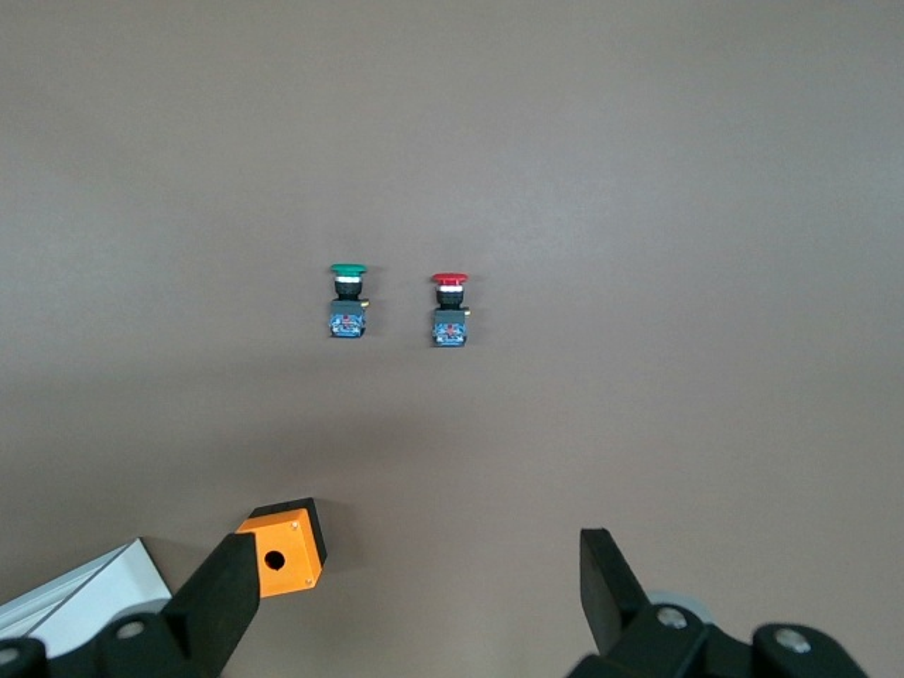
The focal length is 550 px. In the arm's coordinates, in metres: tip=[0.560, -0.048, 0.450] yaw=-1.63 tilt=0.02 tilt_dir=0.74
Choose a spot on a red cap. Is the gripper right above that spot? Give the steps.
Red cap: pixel (444, 278)
Spot straight below the gripper: (448, 353)
Gap right in the image: about -0.002 m
Gap up in the image: about 0.084 m
Image right, in the arm's axes = (cos(yaw), sin(yaw)) = (cos(-1.63), sin(-1.63)) = (-0.059, -0.998)
Image up, in the arm's axes = (-sin(yaw), cos(yaw)) = (0.998, -0.059)
Move = gap right * image right + gap up * image up = -0.002 * (-0.059, -0.998) + 0.084 * (0.998, -0.059) = (0.084, -0.003) m
Target = tip + move = (0.560, -0.048) + (0.084, -0.003) = (0.644, -0.051) m
Distance to move = sqrt(0.084^2 + (-0.003)^2) = 0.084 m
Lined up (within 0.02 m)? 0.084 >= 0.02, so no
